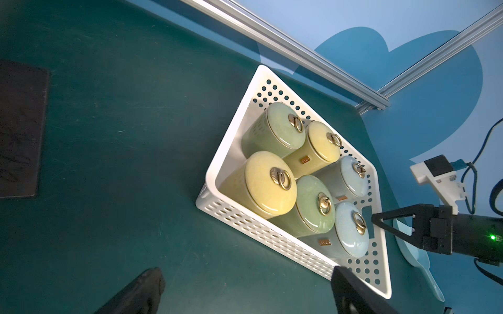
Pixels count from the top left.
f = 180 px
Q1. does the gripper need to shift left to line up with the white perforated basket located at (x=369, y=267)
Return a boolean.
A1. False

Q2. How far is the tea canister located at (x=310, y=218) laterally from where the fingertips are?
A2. Right: 8.0 cm

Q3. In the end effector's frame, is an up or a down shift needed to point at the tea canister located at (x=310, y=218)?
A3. Down

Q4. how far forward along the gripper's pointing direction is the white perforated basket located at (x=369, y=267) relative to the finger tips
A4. 13.5 cm

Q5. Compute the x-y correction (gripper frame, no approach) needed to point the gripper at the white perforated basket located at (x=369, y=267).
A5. Right: 20.6 cm; down: 18.3 cm

